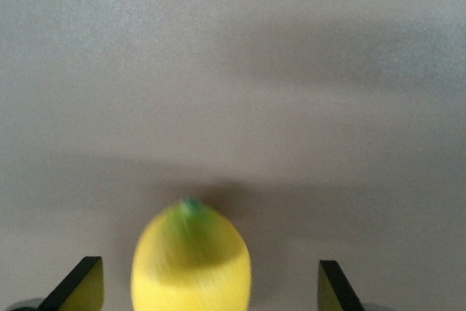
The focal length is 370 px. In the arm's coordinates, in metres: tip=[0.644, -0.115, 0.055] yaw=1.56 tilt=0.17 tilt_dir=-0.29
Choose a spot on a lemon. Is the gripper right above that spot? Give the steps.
Lemon: at (190, 271)
Going straight down, the gripper lands at: (211, 277)
Error right in the picture ≈ -0.009 m
Error up in the picture ≈ 0.006 m
Picture right, in the arm's axes = (cos(yaw), sin(yaw)) = (cos(1.56), sin(1.56)) = (0.011, 1.000)
Picture up, in the arm's axes = (-sin(yaw), cos(yaw)) = (-1.000, 0.011)
Move = error right × picture right + error up × picture up = -0.009 × (0.011, 1.000) + 0.006 × (-1.000, 0.011) = (-0.006, -0.009) m
New position = tip + move = (0.644, -0.115) + (-0.006, -0.009) = (0.638, -0.124) m
Distance to move = √((-0.006)² + (-0.009)²) = 0.011 m
Lined up (within 0.02 m)? 0.011 < 0.02, so yes
